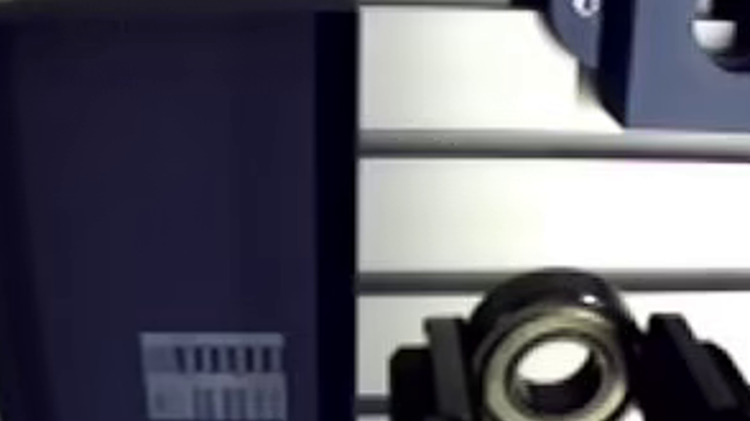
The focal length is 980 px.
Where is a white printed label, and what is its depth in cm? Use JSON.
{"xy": [210, 371], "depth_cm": 34.2}
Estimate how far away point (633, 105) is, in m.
0.291
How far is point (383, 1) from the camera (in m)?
0.305
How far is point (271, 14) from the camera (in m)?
0.294
